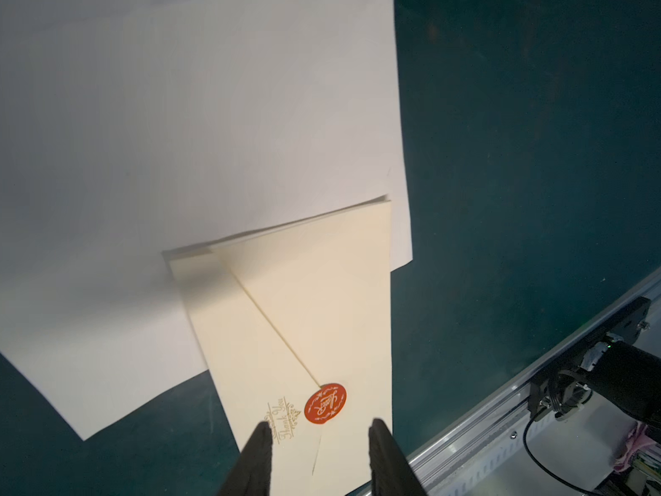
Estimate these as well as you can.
| the red seal_width | 3.0 centimetres |
| the pale sheet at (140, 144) to the red seal at (325, 403) dist | 16.8 centimetres |
| the pale sheet vs the red seal nearer | The pale sheet |
